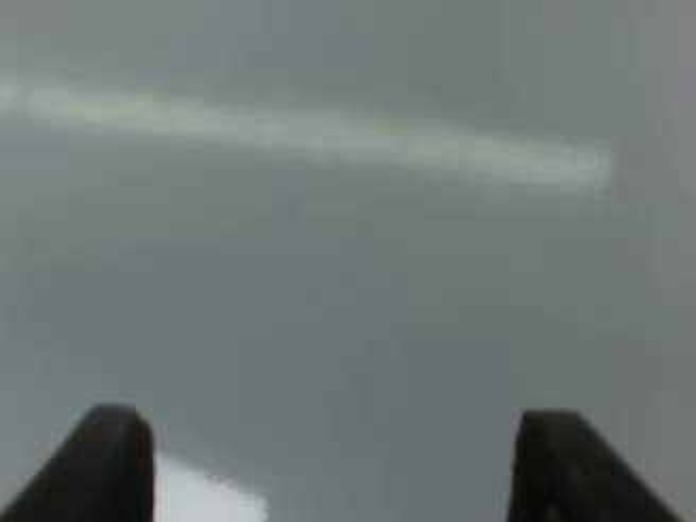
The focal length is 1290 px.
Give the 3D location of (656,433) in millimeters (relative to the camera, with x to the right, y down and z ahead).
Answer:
(62, 35, 270)

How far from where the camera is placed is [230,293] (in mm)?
264

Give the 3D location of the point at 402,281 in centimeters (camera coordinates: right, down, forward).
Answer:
(1.1, 0.4, 26.4)

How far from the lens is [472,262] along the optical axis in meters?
0.264

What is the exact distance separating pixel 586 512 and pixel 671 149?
0.169m

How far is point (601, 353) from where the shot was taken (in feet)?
0.876

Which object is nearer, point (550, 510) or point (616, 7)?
point (550, 510)

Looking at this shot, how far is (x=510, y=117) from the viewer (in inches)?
10.20

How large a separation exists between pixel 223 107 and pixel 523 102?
6.0 cm

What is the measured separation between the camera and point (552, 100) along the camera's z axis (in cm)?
25.9

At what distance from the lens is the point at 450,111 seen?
0.849 feet

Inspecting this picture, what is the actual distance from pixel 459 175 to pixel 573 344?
0.136 feet

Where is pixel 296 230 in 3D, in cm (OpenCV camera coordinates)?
(-1.1, -0.6, 26.2)

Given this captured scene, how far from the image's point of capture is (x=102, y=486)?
0.105m

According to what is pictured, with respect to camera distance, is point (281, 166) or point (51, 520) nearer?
point (51, 520)

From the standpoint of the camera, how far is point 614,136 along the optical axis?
260 mm

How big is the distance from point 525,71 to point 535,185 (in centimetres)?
2.3

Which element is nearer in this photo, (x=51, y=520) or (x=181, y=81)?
(x=51, y=520)

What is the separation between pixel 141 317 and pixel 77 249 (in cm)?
1.9

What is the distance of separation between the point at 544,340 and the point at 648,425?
2.7 cm

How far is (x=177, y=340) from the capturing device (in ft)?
0.872
